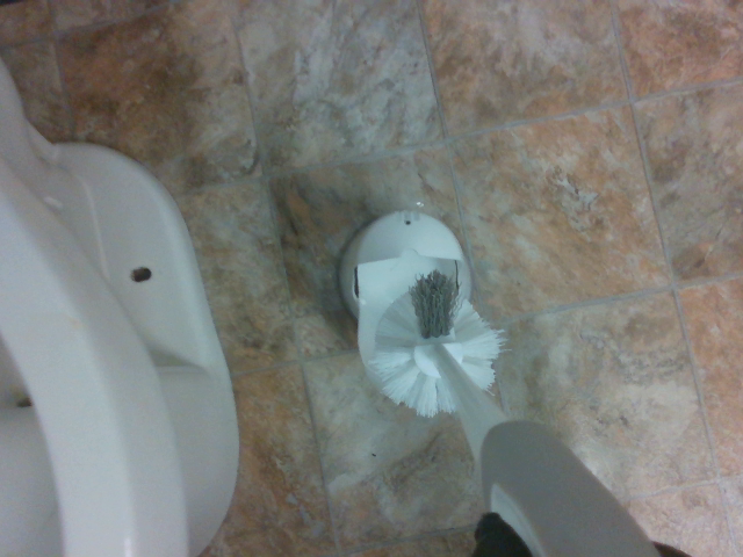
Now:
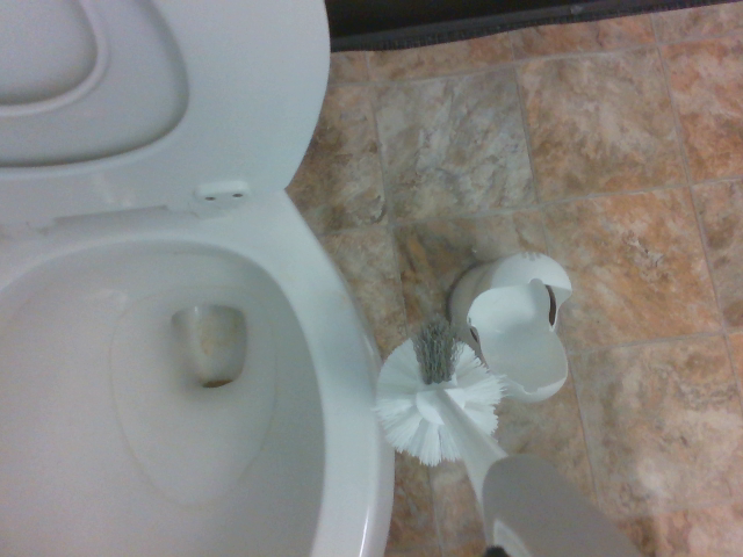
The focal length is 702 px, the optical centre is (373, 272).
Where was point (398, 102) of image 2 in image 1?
[265, 17]
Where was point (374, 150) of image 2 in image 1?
[239, 80]
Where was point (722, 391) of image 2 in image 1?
[671, 360]
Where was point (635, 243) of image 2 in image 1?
[563, 181]
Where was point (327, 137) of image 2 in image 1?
[179, 67]
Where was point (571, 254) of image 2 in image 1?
[486, 201]
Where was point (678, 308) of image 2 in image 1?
[617, 259]
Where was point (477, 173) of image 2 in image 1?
[369, 104]
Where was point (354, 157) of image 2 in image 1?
[213, 91]
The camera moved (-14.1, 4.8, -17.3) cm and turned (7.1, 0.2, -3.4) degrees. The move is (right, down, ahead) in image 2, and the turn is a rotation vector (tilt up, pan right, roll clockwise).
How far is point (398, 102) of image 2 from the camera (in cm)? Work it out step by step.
In image 1: (265, 17)
Lens distortion: small
Corrected for the turn = (265, 17) rotated by (-7.1, -0.2, 3.4) degrees = (279, 106)
Disparity in x = 279 - 398 = -119 px
Pixels from centre = 279 - 373 = -94 px
Depth = (focal length * move right - pixels from centre * move ahead) / disparity = (702 * (-14.1) - (-94) * (-17.3)) / (-119) = (-9898.2 - 1626.2) / (-119) = -11524.4 / (-119) = 96.8 cm
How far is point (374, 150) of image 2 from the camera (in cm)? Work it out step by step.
In image 1: (239, 80)
Lens distortion: small
Corrected for the turn = (239, 80) rotated by (-7.1, -0.2, 3.4) degrees = (249, 163)
Disparity in x = 249 - 374 = -125 px
Pixels from centre = 249 - 373 = -124 px
Depth = (focal length * move right - pixels from centre * move ahead) / disparity = (702 * (-14.1) - (-124) * (-17.3)) / (-125) = (-9898.2 - 2145.2) / (-125) = -12043.4 / (-125) = 96.3 cm
